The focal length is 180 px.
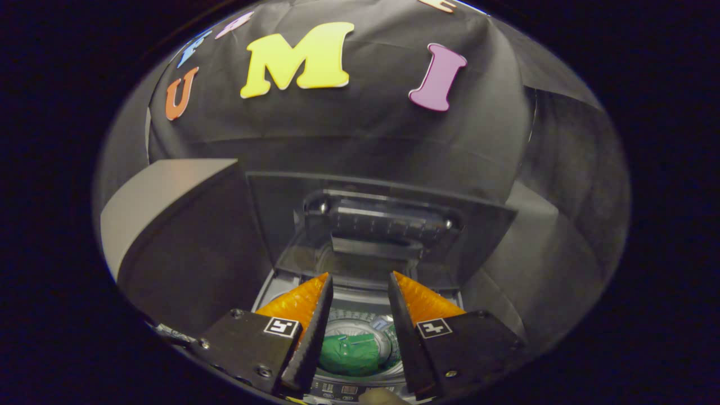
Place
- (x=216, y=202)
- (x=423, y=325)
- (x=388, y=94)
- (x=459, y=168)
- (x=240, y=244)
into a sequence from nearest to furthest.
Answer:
(x=423, y=325) → (x=216, y=202) → (x=240, y=244) → (x=388, y=94) → (x=459, y=168)

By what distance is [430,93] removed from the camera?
0.399m

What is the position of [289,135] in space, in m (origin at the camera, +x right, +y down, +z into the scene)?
(-0.232, -0.244, 0.488)

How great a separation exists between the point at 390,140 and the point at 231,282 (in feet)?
1.866

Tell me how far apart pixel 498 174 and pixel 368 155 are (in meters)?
0.437

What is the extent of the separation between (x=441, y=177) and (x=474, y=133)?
0.671ft

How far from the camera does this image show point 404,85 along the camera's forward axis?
0.393m

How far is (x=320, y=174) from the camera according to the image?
578mm

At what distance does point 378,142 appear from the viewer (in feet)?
1.673

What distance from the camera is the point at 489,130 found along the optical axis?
0.416 metres

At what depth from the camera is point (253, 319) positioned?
5.7 centimetres

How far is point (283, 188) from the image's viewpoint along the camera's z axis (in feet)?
0.639

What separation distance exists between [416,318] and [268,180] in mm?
209

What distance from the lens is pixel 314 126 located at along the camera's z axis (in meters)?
0.475

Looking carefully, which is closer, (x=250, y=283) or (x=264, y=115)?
(x=250, y=283)

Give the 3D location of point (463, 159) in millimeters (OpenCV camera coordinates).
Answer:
(310, -162, 497)

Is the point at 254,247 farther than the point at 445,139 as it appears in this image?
No

